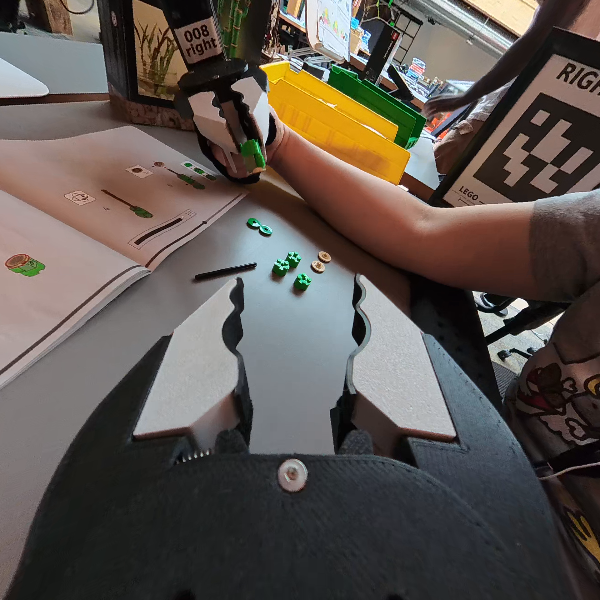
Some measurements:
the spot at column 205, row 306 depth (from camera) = 11 centimeters
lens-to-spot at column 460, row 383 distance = 7 centimeters
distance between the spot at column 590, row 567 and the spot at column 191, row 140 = 62 centimeters
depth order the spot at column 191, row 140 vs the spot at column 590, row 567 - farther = The spot at column 191, row 140
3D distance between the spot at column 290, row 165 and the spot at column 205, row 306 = 31 centimeters
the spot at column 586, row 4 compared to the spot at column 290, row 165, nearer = The spot at column 290, row 165
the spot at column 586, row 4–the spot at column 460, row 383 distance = 123 centimeters
